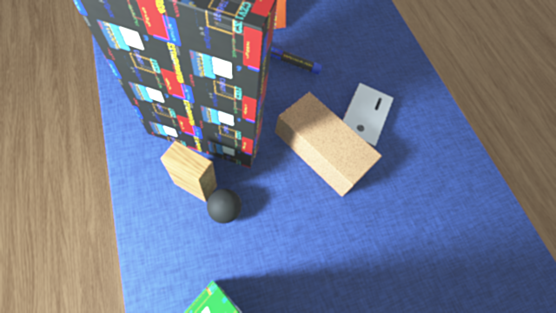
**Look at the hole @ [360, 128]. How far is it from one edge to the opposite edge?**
11 mm

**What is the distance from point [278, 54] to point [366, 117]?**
162 mm

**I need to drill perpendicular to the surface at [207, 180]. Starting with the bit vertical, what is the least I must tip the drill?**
90 deg

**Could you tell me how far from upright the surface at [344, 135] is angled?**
90 deg

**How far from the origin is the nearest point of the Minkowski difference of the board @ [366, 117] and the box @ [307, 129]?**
4 mm

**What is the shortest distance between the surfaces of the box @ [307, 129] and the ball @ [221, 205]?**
100 mm

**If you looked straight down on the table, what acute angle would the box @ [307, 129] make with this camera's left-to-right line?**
46 deg

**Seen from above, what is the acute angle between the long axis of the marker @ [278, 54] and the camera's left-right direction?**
21 deg

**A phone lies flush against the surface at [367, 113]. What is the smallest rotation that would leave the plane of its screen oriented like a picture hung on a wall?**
90 deg

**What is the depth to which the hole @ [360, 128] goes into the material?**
8 mm

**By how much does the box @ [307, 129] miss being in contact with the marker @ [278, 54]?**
65 mm

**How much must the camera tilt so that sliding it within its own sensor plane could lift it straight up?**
65 deg

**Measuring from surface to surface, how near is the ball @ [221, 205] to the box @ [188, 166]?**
5 mm

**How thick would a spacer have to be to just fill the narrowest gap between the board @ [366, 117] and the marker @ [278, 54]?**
60 mm

